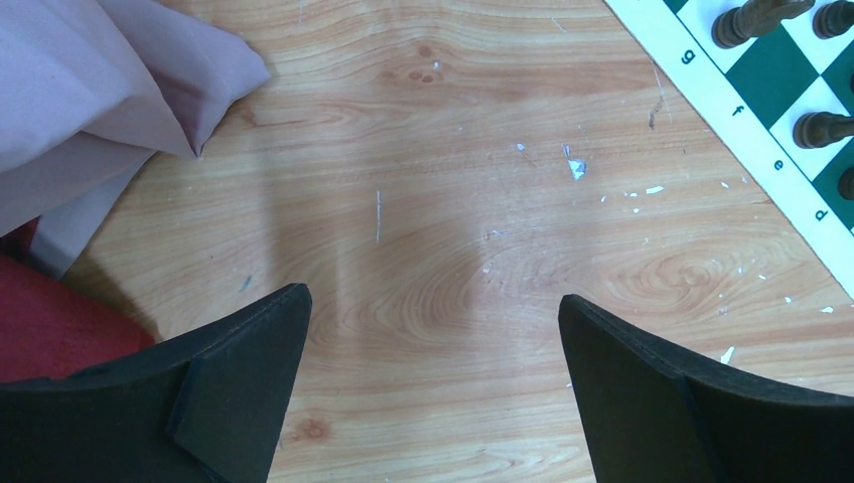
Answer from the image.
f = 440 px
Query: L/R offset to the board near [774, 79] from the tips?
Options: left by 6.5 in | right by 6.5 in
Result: right by 6.5 in
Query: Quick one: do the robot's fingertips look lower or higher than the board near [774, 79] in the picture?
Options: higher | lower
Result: lower
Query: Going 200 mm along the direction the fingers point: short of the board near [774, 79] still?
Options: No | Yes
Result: No
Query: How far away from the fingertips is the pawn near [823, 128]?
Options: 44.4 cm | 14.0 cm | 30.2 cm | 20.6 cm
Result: 20.6 cm
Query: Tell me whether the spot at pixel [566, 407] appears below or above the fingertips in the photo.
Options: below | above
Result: below
